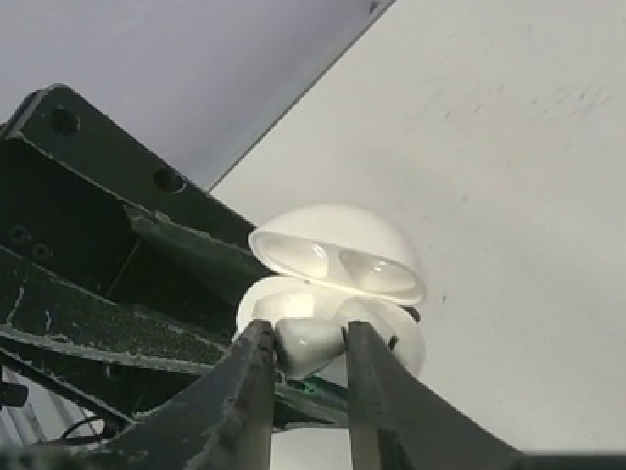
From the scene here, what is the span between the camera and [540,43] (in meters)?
0.58

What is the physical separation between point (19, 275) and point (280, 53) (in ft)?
2.06

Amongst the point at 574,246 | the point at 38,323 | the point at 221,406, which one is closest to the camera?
the point at 221,406

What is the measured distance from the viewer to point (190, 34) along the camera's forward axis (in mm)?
687

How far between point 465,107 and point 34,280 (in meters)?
0.47

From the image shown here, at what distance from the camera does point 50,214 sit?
19.1 cm

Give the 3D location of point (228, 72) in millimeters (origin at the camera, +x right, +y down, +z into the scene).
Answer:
(-93, -178, 732)

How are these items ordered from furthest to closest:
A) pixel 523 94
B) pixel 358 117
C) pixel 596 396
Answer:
pixel 358 117 > pixel 523 94 > pixel 596 396

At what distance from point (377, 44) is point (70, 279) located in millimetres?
552

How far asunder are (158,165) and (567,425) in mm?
311

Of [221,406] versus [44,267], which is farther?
[44,267]

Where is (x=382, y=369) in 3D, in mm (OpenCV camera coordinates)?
(12, 23, 112)

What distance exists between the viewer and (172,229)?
0.618 feet

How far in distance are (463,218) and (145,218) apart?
36.4 centimetres

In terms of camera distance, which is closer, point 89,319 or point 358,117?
point 89,319

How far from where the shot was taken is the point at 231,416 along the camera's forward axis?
9.1cm

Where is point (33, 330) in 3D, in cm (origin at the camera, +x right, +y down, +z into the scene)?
(-7.2, 2.4, 16.8)

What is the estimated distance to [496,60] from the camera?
0.59 meters

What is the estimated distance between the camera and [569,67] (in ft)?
1.80

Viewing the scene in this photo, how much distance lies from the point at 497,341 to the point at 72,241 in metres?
0.32

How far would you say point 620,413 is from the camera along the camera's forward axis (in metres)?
0.38

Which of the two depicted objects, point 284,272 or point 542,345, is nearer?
point 284,272

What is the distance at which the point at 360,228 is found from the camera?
0.17m
